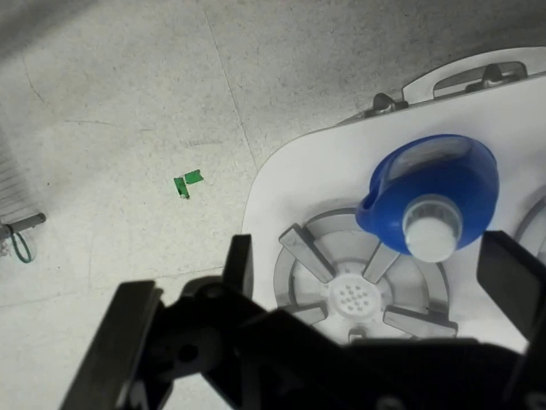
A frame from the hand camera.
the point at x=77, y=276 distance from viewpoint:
1092 millimeters.
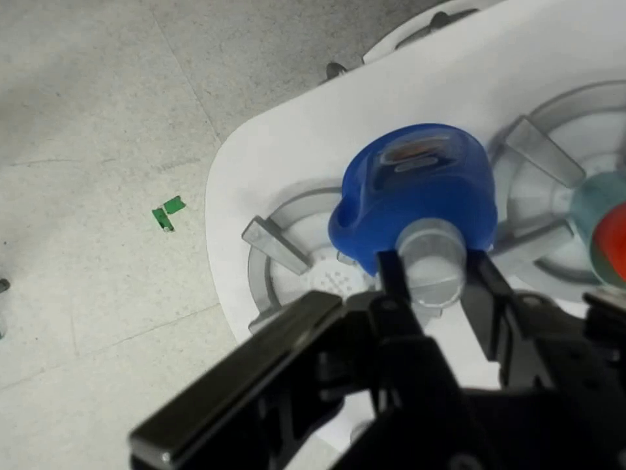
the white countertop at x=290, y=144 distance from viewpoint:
310 millimeters.
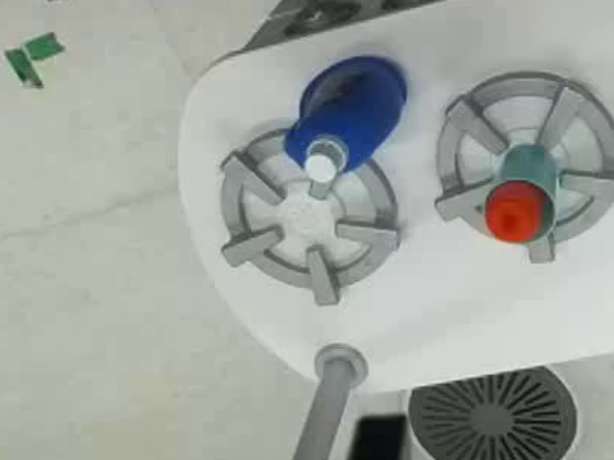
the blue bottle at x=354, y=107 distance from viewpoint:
717 millimeters.
